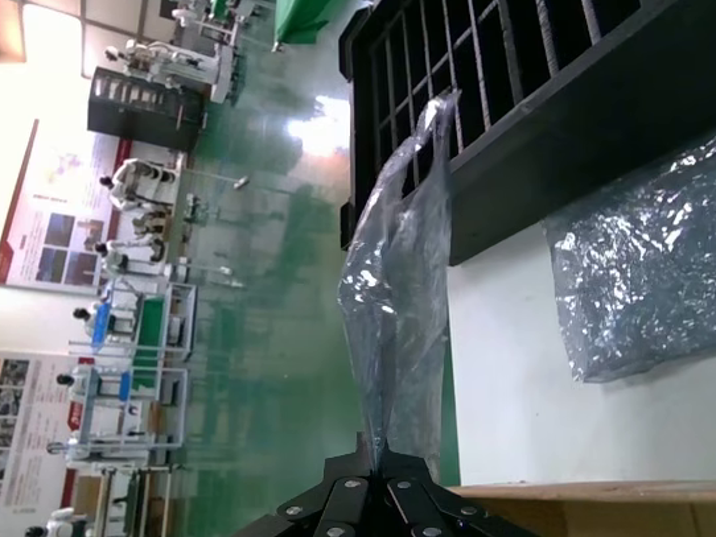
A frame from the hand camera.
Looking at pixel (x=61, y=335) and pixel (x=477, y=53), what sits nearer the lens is pixel (x=477, y=53).
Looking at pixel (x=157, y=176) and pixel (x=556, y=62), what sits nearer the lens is pixel (x=556, y=62).
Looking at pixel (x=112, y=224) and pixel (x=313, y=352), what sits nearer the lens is pixel (x=313, y=352).
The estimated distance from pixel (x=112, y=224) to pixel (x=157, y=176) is 359 cm.
